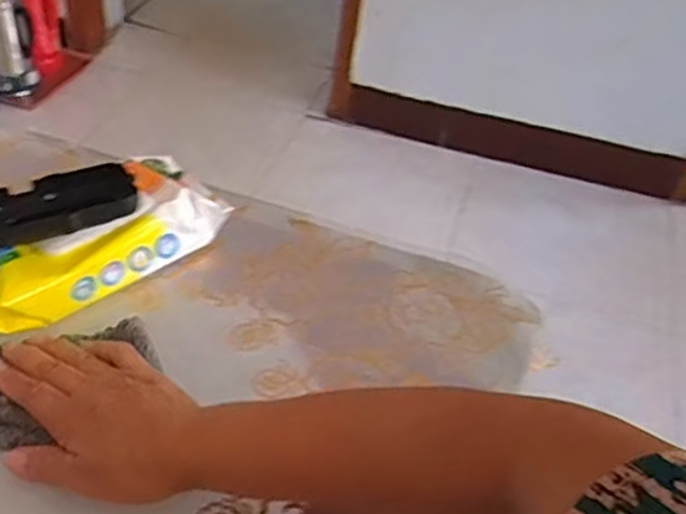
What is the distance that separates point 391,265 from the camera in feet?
2.050

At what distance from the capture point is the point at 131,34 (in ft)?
7.461

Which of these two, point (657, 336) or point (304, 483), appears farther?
point (657, 336)

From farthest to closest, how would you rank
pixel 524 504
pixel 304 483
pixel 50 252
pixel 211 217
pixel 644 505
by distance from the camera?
1. pixel 211 217
2. pixel 50 252
3. pixel 304 483
4. pixel 524 504
5. pixel 644 505

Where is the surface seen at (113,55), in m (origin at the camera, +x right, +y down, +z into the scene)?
(-0.696, -0.613, 2.242)

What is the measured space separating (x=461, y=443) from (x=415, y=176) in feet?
5.689

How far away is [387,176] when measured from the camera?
6.879ft

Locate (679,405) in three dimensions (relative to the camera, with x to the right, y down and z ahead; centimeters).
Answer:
(70.4, 31.4, 165.4)

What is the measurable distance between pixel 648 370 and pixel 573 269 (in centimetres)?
33.7

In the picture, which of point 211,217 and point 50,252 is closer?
point 50,252

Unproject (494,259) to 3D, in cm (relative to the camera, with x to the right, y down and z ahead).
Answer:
(38.8, 0.7, 198.8)

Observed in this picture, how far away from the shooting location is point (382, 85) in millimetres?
2174

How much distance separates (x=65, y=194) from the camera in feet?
1.761

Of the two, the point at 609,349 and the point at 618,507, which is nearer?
the point at 618,507

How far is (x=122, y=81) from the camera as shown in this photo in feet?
7.158

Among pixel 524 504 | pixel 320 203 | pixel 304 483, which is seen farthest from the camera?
pixel 320 203

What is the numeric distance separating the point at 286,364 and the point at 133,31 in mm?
2004

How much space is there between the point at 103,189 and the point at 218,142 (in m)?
1.630

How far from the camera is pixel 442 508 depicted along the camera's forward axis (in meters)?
0.378

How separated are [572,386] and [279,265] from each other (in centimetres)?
122.6

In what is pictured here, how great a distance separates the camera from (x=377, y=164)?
2101 mm

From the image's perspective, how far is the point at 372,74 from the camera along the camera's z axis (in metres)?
2.166

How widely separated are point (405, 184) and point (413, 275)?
4.882 feet
